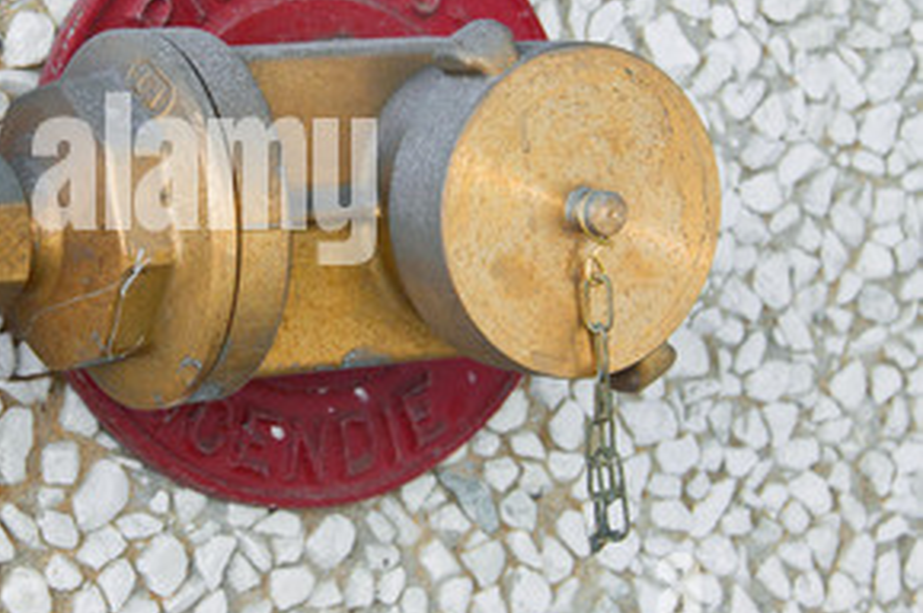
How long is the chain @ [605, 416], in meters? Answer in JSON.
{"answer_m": 0.083}
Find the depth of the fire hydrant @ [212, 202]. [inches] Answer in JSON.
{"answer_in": 26.1}
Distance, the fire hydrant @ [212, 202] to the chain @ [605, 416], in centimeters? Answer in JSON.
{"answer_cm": 13.2}
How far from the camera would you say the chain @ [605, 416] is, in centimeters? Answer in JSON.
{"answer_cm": 69.8}
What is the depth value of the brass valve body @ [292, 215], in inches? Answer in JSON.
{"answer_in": 27.7}
